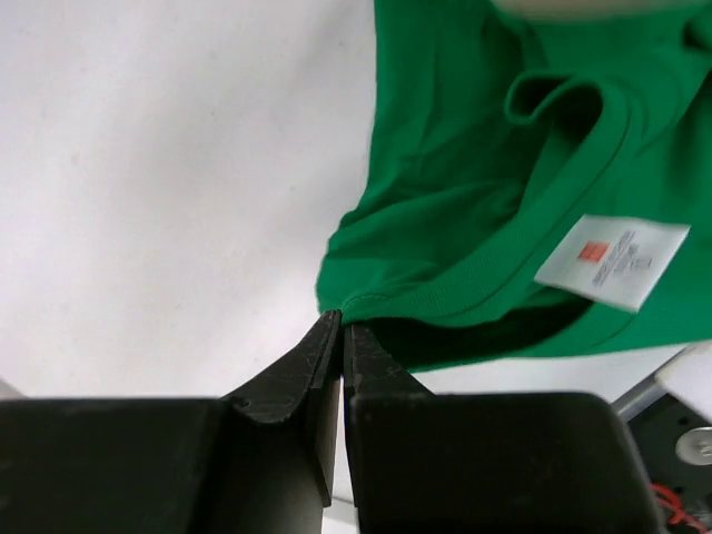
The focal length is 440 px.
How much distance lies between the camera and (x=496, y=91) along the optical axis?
0.780 ft

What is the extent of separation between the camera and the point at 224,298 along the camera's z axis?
325 millimetres

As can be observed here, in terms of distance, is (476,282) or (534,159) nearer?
(476,282)

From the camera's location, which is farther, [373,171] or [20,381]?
[20,381]

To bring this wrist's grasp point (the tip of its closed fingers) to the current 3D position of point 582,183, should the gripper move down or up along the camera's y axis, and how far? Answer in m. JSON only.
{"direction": "up", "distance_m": 0.052}

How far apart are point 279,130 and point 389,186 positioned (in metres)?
0.078

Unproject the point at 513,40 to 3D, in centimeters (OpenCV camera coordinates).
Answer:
(8.1, -12.2, 22.6)

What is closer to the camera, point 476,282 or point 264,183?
point 476,282

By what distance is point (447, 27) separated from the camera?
0.233 m

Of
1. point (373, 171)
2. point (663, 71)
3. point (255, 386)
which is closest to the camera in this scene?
point (255, 386)

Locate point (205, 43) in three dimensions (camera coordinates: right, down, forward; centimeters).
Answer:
(-9.4, -14.0, 26.4)

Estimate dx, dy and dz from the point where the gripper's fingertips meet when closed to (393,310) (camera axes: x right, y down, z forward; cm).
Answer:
(1.7, -0.3, -0.1)

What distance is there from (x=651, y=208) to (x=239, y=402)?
0.243 m

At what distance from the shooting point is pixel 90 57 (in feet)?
0.924

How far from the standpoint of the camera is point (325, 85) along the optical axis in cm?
25.8

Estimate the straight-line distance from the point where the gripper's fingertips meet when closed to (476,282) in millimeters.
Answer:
47

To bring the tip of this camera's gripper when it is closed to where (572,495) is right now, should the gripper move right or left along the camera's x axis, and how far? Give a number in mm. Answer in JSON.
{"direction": "right", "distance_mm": 20}

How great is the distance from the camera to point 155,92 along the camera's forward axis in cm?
28.1

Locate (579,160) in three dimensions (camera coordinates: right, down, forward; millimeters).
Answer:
(88, -45, 173)

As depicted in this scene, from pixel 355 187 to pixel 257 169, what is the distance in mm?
66

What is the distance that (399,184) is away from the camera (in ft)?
0.861

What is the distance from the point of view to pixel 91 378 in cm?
38.4

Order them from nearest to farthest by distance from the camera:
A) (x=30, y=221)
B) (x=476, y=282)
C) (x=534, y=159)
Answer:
(x=476, y=282) → (x=534, y=159) → (x=30, y=221)

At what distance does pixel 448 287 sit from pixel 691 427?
0.823 ft

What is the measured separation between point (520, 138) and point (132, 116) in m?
0.248

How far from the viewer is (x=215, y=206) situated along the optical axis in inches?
11.82
